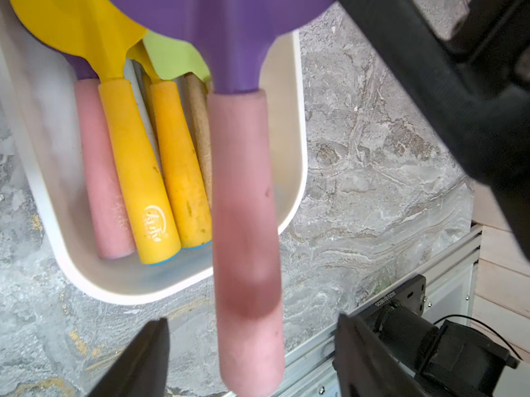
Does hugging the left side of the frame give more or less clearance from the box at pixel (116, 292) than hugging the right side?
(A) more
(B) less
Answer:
B
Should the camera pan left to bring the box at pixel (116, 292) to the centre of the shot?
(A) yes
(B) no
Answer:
A
